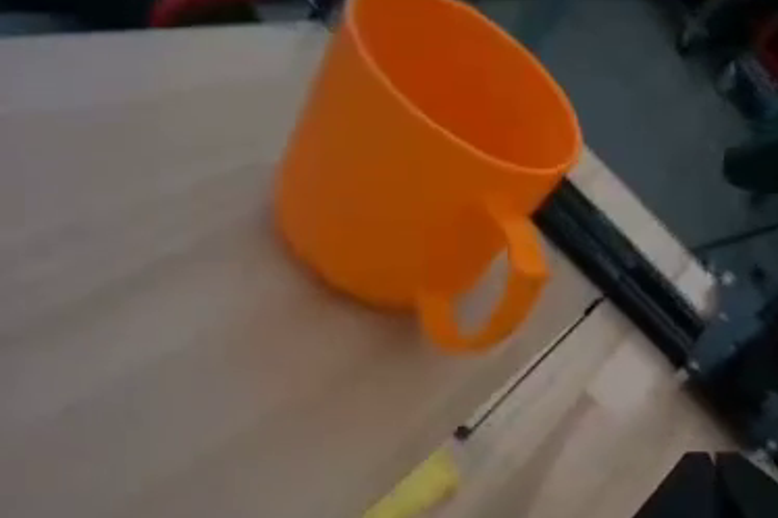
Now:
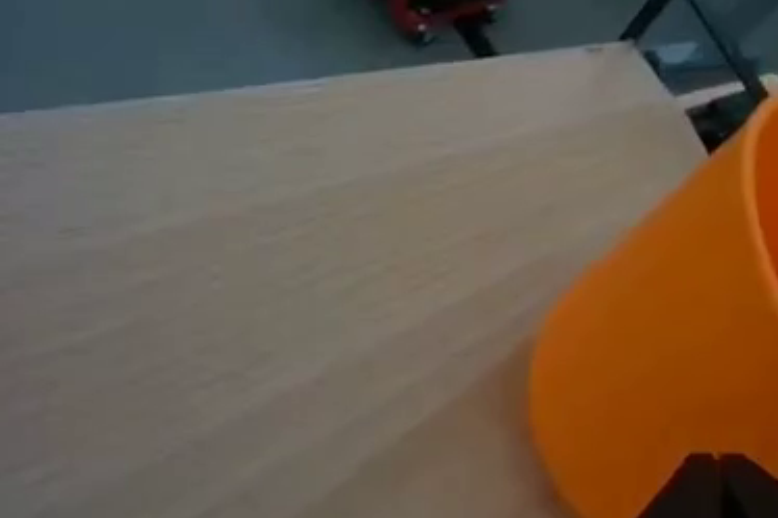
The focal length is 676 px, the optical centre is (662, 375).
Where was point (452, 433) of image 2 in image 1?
[191, 265]
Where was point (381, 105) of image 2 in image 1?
[96, 54]
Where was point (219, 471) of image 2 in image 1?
out of view
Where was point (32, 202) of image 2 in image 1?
out of view
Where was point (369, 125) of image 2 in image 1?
[87, 68]
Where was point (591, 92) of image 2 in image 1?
[289, 54]
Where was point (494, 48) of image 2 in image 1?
hidden
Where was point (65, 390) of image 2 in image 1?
out of view
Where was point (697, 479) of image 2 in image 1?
on the gripper
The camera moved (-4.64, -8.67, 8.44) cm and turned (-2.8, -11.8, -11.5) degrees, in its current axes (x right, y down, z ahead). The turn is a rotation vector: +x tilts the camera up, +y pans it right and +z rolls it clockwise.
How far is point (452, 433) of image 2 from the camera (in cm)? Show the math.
Same point in image 1: (191, 265)
Lens distortion: small
Without the rotation = (191, 265) rotated by (2.8, 11.8, 11.5) degrees = (400, 174)
Shift in y = 174 - 433 = -259 px
Pixels from centre = 174 - 375 = -201 px
Depth = (focal length * move down - pixels from centre * move ahead) / shift = (676 * (-8.67) - (-201) * 8.44) / (-259) = (-5860.92 - (-1696.44)) / (-259) = -4164.48 / (-259) = 16.1 cm
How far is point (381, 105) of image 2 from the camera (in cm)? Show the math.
Same point in image 1: (96, 54)
Lens distortion: too large to triangulate
Depth by eye ~ 17.9 cm
